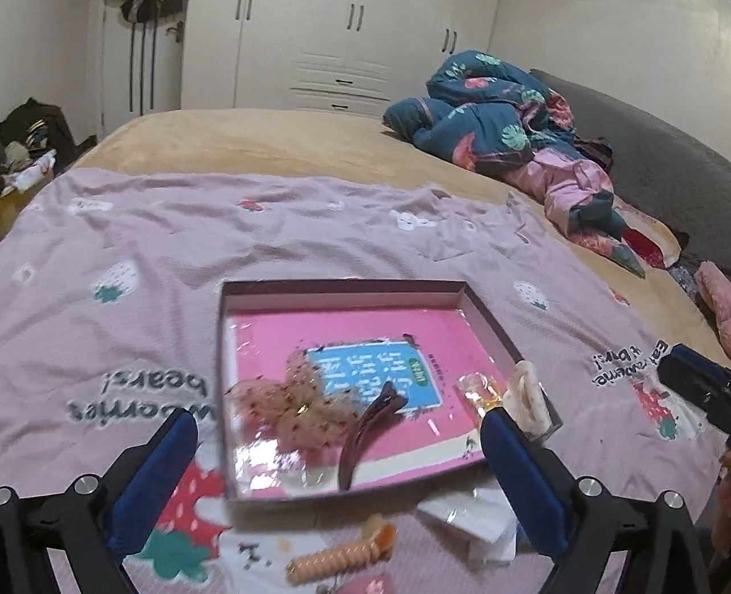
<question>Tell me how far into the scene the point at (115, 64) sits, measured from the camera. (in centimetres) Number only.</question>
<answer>190.9</answer>
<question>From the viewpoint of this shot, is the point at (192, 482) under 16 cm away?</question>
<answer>No</answer>
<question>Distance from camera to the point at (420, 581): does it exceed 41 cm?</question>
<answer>No</answer>
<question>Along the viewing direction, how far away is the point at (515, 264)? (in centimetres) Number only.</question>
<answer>58.6</answer>
